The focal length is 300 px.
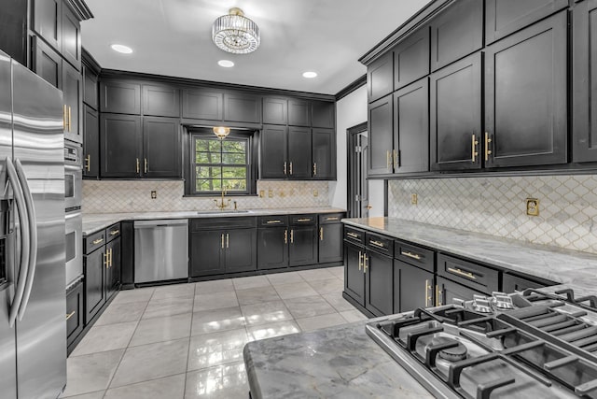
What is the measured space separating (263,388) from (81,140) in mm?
2867

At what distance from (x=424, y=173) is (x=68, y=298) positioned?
122 inches

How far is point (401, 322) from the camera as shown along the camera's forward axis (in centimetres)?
81

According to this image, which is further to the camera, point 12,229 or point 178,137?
point 178,137

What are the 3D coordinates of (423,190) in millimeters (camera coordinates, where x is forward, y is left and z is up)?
(3211, -1345, 100)

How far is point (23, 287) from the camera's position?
1328mm

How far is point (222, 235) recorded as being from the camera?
4203 millimetres

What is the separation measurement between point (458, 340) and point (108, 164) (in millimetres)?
4423

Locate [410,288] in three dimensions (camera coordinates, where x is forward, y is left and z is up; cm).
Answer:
(242, -91, -72)

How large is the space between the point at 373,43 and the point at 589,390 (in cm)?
336

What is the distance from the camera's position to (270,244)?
445 centimetres

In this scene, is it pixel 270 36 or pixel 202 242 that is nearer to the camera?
pixel 270 36

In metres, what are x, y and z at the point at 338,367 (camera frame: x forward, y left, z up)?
(0.68, -0.09, -0.38)

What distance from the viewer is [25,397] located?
1415mm

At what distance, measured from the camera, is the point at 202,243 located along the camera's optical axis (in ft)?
13.5

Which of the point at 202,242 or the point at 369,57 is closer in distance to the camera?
the point at 369,57

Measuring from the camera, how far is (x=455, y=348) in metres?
0.70

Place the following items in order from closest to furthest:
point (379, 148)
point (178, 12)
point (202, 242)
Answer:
point (178, 12), point (379, 148), point (202, 242)

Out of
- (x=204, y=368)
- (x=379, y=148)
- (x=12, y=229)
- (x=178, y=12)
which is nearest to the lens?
(x=12, y=229)

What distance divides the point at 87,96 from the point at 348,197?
147 inches

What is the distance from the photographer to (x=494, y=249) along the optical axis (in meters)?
1.95

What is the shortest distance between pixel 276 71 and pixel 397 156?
208cm

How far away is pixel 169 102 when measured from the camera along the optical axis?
4.24 metres
